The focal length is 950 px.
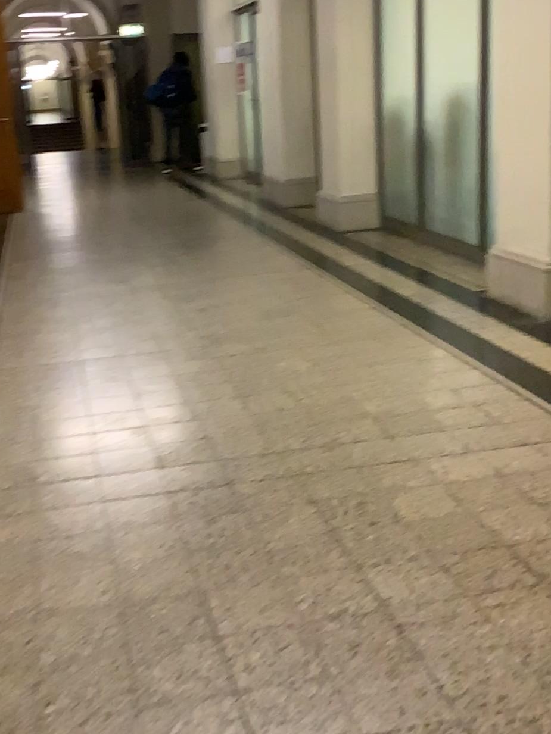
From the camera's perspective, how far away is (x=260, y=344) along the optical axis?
446 centimetres

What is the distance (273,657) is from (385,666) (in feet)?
0.78

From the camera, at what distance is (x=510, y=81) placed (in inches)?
191

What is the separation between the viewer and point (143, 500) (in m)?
2.89

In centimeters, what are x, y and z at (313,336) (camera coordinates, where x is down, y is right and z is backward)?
(-15, 18, -457)

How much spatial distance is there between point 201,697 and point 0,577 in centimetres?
75

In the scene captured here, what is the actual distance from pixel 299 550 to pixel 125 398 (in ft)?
4.72

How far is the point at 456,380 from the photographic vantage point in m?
3.85

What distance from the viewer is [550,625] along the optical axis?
7.24 ft

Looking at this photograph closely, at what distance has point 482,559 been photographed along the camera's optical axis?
98.3 inches

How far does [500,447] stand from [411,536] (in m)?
0.69

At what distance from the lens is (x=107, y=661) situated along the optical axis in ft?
6.93

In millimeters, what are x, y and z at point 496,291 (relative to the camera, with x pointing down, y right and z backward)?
(-402, 1160, -5049)

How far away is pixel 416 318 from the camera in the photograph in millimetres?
4768

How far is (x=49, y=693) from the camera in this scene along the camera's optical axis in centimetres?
201

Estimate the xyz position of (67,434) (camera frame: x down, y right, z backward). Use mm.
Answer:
(243, -755, -3437)
